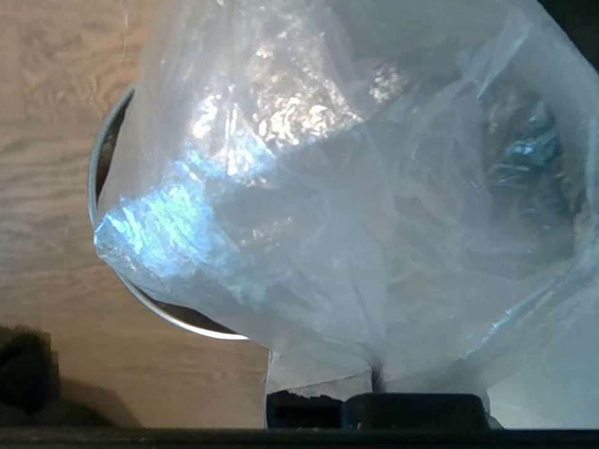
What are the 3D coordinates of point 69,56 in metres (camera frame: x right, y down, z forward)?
(-0.312, -0.229, 0.558)

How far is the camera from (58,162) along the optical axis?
58.1 cm

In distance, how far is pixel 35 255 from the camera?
1.983ft

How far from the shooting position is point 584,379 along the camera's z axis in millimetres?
596

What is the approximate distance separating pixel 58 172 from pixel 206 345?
328 millimetres

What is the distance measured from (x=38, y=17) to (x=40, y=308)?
0.414 metres

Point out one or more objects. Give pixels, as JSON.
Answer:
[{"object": "bag", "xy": [366, 186]}]

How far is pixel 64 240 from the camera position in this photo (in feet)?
1.961

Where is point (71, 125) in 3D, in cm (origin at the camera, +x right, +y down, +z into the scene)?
(-31.7, -13.9, 57.2)

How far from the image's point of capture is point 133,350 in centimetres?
62.4

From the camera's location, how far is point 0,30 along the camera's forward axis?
559 millimetres

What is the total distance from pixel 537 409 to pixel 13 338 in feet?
2.542

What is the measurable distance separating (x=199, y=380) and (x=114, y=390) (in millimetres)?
140

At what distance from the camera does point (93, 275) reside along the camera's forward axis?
603 millimetres

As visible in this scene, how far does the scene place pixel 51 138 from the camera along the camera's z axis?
57.6 centimetres
